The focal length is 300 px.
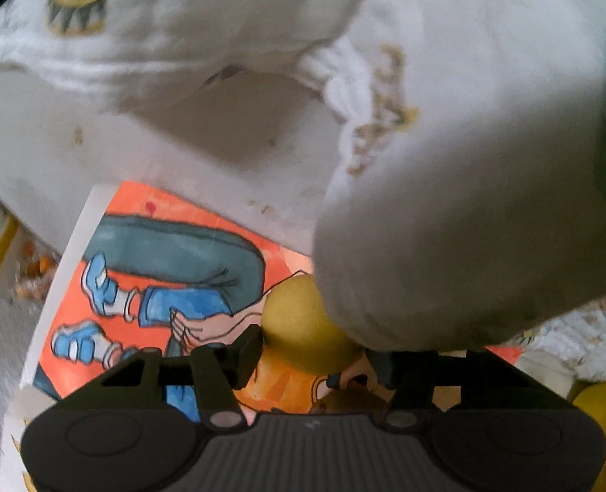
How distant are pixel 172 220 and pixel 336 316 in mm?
135

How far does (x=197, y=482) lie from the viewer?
0.123 ft

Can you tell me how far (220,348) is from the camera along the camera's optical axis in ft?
0.347

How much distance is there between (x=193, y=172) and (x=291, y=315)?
0.098 m

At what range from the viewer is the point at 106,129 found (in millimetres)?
146

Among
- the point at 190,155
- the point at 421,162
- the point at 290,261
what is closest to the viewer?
the point at 421,162

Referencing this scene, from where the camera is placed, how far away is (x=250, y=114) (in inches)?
4.61

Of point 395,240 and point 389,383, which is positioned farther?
point 389,383

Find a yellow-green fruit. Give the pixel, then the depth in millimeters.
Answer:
[303, 322], 141 millimeters

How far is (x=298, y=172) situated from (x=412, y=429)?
4.64 inches

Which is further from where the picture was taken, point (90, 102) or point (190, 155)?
point (190, 155)

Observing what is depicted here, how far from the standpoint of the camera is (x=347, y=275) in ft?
0.239

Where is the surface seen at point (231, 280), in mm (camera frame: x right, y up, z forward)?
(-44, -21, 180)

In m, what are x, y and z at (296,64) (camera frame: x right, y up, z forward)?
(-0.003, 0.058, 0.082)

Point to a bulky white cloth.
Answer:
(452, 181)

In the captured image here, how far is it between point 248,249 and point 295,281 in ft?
0.167

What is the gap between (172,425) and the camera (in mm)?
52

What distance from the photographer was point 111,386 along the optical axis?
0.224ft

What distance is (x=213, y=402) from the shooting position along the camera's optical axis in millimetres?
65
